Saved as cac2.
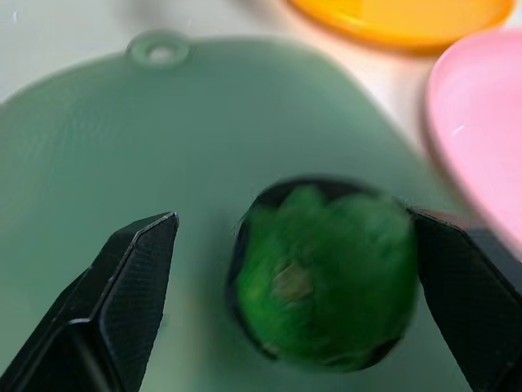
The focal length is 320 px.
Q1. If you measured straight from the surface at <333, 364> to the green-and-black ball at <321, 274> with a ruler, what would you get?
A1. 0.9in

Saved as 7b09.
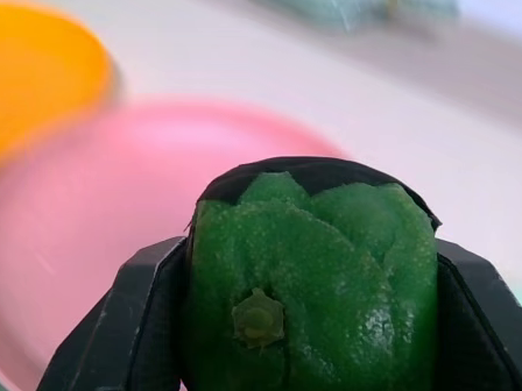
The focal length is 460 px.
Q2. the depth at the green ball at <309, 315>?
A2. 2.7in

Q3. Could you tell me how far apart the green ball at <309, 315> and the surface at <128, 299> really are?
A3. 1.1in

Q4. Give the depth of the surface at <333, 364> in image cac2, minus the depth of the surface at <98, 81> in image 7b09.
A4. -8.9in

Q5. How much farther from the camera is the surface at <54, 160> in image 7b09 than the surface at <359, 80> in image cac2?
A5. 1.5in

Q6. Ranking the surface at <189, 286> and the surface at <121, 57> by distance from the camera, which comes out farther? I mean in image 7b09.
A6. the surface at <121, 57>

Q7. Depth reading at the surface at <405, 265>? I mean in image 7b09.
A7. 2.9in

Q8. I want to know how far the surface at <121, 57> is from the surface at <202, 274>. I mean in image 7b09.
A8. 12.5in

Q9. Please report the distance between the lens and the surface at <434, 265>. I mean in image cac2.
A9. 3.2in

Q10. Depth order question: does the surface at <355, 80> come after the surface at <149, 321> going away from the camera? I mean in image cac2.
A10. yes

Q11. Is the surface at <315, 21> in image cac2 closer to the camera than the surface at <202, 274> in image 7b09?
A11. no

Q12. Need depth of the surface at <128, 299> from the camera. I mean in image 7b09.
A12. 2.8in

